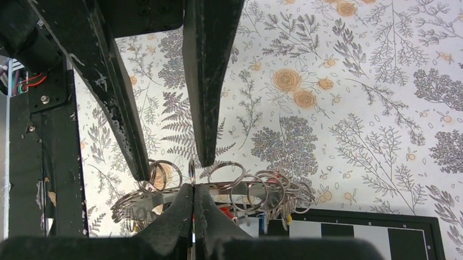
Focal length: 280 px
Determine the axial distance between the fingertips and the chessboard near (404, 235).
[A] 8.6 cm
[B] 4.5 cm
[B] 4.5 cm
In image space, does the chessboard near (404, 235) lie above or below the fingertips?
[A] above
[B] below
[B] below
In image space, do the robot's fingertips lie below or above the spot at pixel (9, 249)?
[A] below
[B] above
[B] above
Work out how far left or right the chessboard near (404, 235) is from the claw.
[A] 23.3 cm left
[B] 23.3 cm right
[B] 23.3 cm right
